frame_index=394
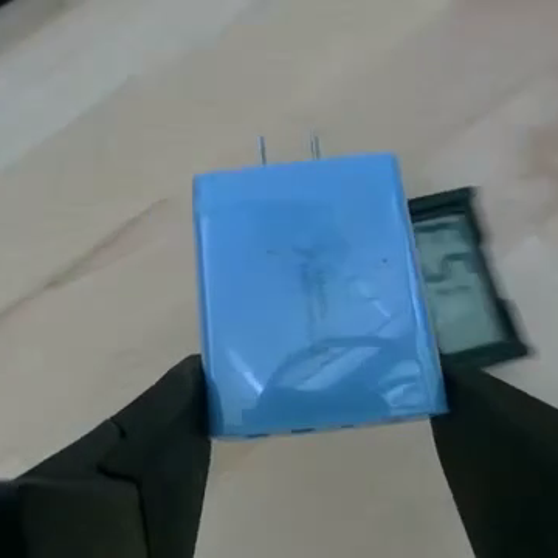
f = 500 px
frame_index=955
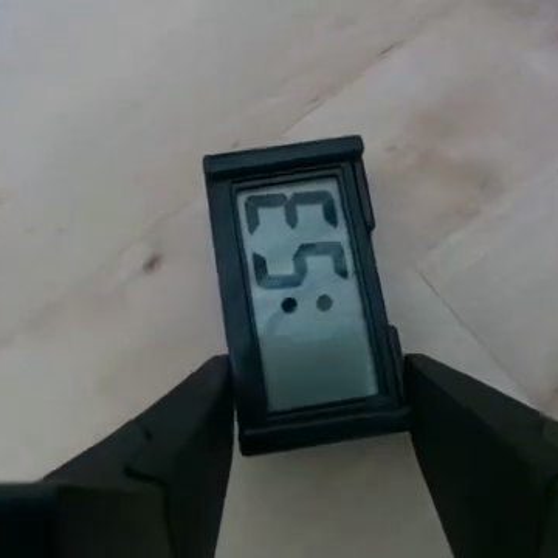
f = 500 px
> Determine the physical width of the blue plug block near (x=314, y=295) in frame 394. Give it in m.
0.043 meters
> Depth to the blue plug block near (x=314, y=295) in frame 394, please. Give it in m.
About 0.096 meters.
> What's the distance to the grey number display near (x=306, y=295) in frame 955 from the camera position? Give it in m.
It's roughly 0.102 meters from the lens.
